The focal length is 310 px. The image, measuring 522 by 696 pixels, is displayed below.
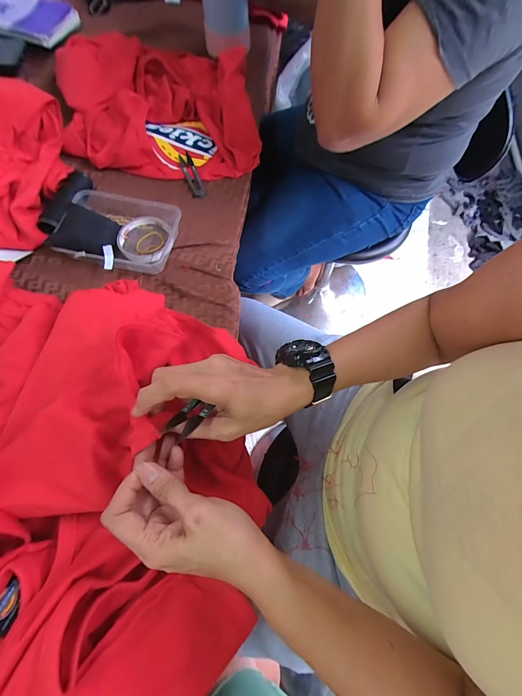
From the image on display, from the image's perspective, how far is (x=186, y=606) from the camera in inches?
12.17

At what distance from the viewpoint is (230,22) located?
25.57 inches

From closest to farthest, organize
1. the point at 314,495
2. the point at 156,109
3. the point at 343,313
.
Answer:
the point at 314,495 < the point at 156,109 < the point at 343,313

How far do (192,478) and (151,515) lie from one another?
85 mm

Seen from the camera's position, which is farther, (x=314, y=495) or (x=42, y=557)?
(x=314, y=495)

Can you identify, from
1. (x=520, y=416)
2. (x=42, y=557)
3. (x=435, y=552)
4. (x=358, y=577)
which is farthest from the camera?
(x=358, y=577)

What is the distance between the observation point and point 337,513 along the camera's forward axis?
1.317 feet

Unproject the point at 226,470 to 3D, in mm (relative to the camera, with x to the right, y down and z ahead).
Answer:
(-39, 139, 352)

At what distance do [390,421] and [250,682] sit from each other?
0.481m

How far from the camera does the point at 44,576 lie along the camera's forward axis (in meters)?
0.282

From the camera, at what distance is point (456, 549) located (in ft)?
0.713

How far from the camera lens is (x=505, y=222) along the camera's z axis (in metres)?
1.311

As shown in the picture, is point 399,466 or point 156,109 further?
point 156,109

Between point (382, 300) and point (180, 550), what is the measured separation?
1.232 m

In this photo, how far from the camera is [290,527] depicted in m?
0.462

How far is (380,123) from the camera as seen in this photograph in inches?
16.14

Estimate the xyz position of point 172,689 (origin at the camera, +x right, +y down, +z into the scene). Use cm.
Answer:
(-7.8, 30.0, 27.3)

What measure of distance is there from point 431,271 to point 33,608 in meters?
1.461

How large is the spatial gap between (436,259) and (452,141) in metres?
0.831

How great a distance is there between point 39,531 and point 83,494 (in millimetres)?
91

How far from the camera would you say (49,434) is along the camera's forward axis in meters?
0.287

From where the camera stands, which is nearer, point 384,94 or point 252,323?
point 384,94

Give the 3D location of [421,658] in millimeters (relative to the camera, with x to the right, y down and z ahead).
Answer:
(126, 244, 245)
